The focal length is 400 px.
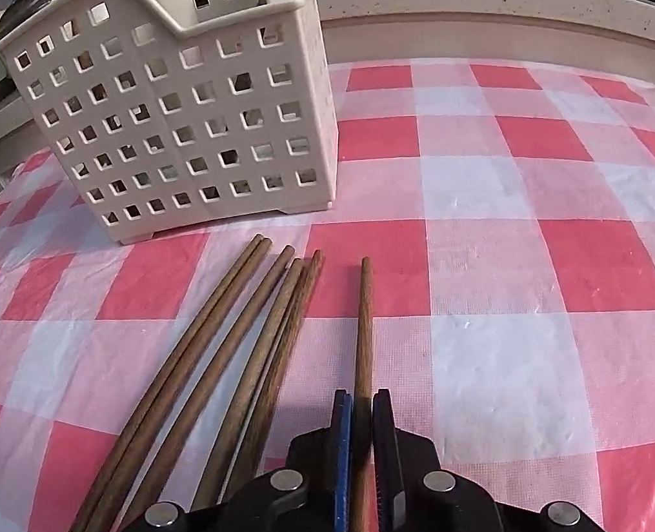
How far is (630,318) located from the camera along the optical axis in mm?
130

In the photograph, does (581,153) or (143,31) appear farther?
(581,153)

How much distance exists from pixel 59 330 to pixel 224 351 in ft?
0.392

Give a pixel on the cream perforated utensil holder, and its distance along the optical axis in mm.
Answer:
(177, 100), 159 mm

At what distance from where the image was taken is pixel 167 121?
0.544 ft

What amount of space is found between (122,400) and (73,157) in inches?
5.04

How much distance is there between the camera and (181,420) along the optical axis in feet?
0.441

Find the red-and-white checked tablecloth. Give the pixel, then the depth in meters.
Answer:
[552,268], 0.155 meters

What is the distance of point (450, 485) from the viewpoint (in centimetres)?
7.2

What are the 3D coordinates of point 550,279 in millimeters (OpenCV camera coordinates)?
(95, 4, 151)

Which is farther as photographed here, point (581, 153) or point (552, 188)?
point (581, 153)

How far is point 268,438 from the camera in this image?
0.422 ft

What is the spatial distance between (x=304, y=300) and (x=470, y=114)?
19.2 centimetres

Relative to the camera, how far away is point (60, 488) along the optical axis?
124 mm

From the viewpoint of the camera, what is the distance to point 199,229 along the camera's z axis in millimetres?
218

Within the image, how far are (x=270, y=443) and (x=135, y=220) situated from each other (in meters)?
0.152

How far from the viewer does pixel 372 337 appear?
15.0 centimetres

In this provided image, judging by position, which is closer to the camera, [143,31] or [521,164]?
[143,31]

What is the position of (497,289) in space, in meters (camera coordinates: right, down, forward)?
(0.070, 0.009, 0.154)
